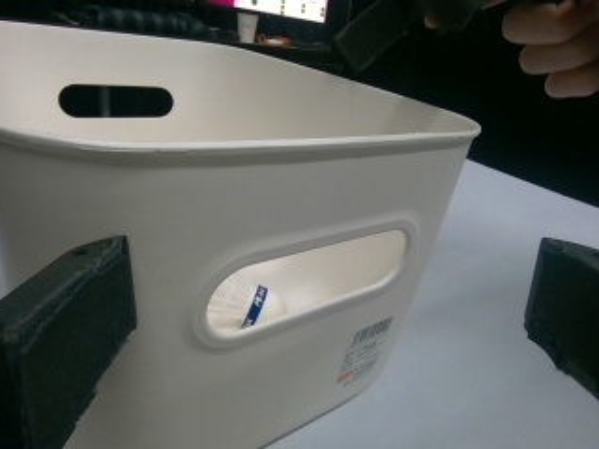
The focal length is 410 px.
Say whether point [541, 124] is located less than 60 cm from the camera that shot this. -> No.
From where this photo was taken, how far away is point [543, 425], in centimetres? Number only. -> 22.5
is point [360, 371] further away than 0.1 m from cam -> Yes.
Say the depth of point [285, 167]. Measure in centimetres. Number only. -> 11.3
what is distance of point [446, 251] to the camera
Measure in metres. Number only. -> 0.396
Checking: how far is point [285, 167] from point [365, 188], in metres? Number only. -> 0.037
